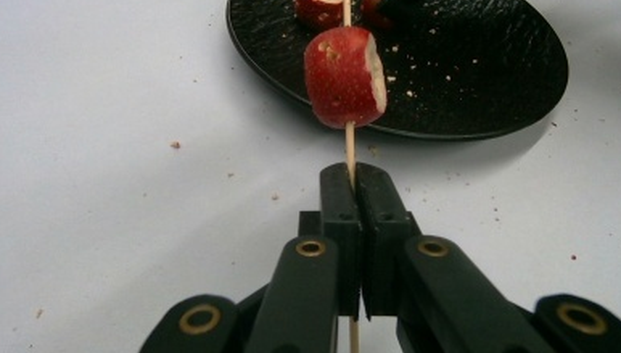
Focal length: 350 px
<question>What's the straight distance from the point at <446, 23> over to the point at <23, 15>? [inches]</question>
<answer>Approximately 10.9 in.</answer>
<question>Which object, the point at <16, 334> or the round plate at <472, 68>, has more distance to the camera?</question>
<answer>It's the round plate at <472, 68>.</answer>
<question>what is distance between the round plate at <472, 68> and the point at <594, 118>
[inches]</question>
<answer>I'd say 3.2 in.</answer>
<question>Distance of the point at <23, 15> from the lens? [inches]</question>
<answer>Depth: 8.7 in.</answer>
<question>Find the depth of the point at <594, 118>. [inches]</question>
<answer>The point at <594, 118> sits about 8.2 in away.</answer>
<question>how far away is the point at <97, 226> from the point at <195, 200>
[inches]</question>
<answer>Roughly 1.5 in.</answer>
